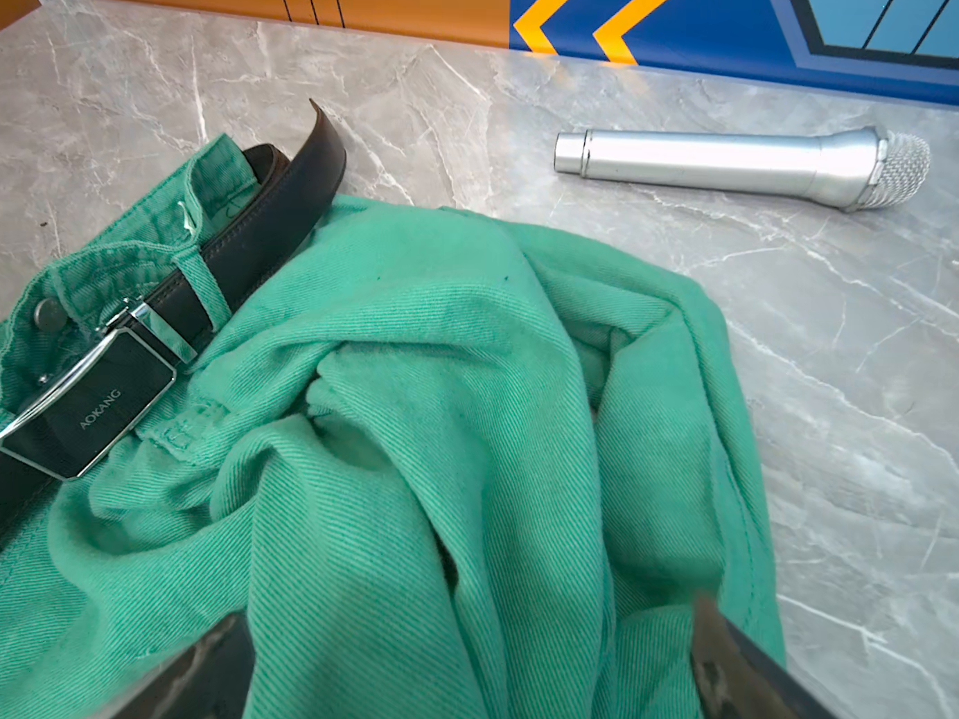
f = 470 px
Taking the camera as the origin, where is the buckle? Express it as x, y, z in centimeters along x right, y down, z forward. (-17.7, 2.4, 20.5)
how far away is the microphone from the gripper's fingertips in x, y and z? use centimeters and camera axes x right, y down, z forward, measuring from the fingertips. (24.9, -17.1, 20.2)
